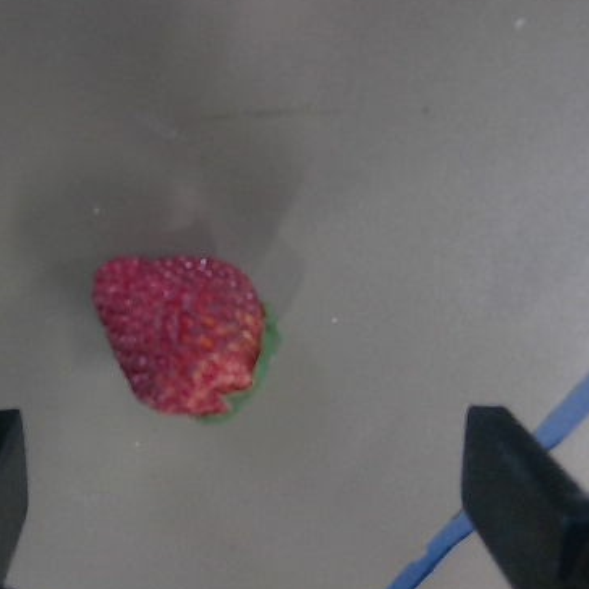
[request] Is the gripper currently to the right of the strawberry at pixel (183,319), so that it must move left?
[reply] Yes
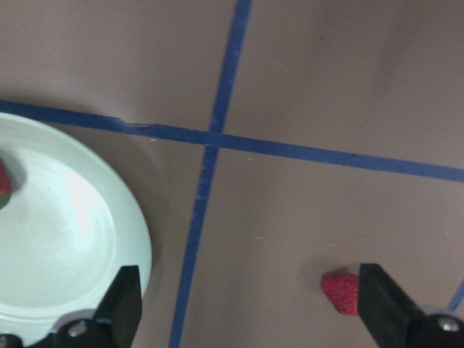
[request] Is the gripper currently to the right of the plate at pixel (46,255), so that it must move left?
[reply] Yes
